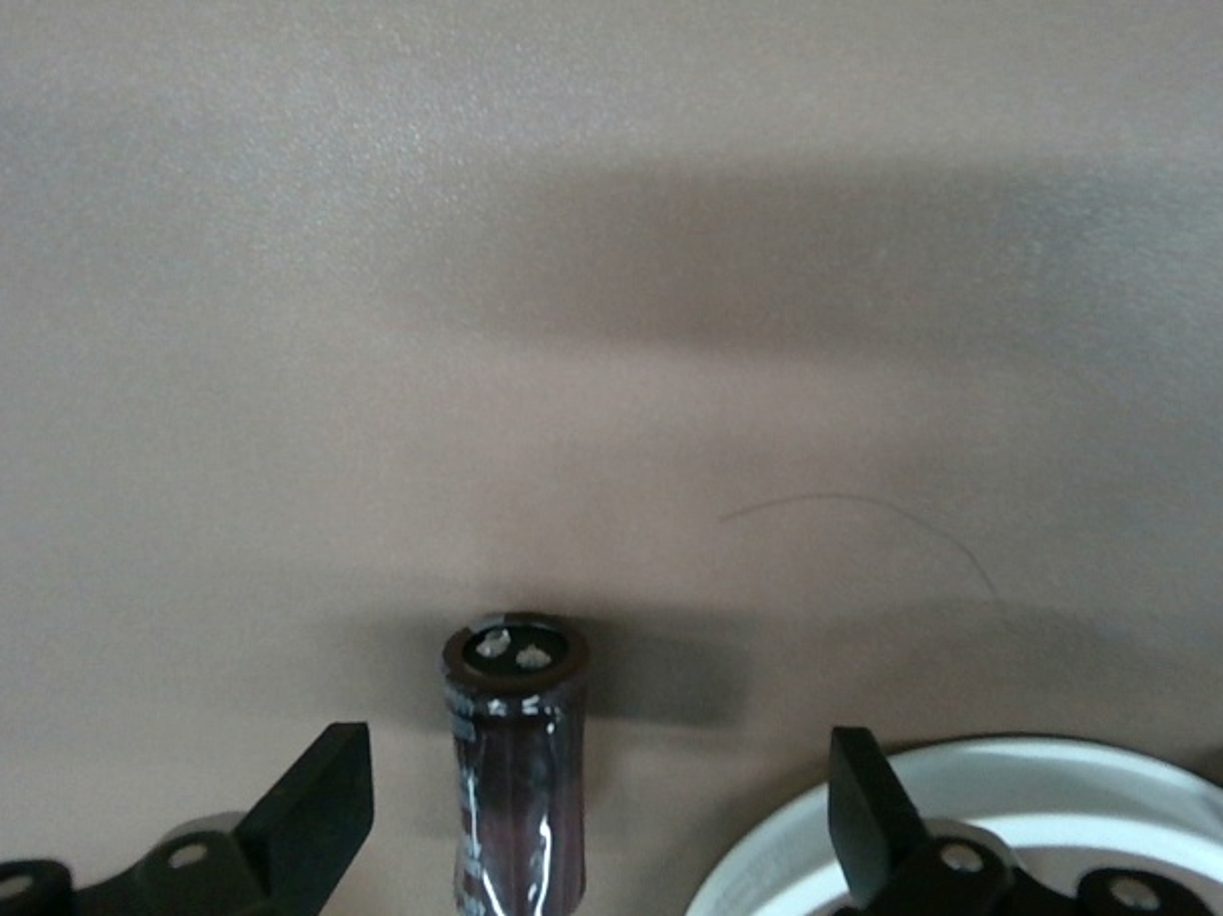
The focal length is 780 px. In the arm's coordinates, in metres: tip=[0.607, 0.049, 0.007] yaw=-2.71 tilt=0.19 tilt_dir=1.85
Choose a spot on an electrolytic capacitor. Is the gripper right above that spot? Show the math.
Electrolytic capacitor: at (515, 772)
Where the gripper would land: (605, 728)
Offset right in the image ≈ -0.015 m
Offset up in the image ≈ 0.010 m, after correcting for the viewing angle (in raw pixels, the point is below the landing spot)
Image right, in the arm's axes = (cos(yaw), sin(yaw)) = (cos(-2.71), sin(-2.71)) = (-0.908, -0.418)
Image up, in the arm's axes = (-sin(yaw), cos(yaw)) = (0.418, -0.908)
Move = offset right × image right + offset up × image up = -0.015 × (-0.908, -0.418) + 0.010 × (0.418, -0.908) = (0.018, -0.003) m
Goal = tip + move = (0.607, 0.049) + (0.018, -0.003) = (0.625, 0.046) m
Length of the move = √(0.018² + (-0.003)²) = 0.018 m
Lined up (within 0.02 m)? 0.018 < 0.02, so yes
